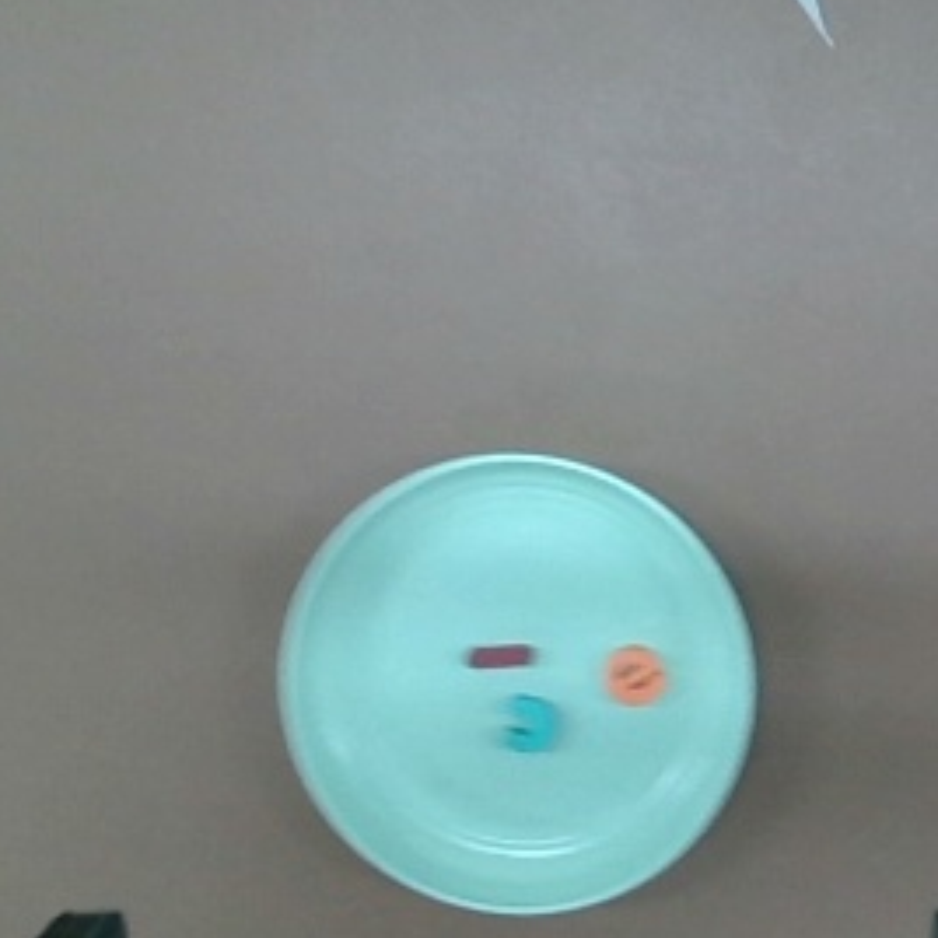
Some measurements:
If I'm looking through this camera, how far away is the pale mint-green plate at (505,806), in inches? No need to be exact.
About 23 inches from the camera.

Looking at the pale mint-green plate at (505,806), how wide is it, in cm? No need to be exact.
My estimate is 20 centimeters.

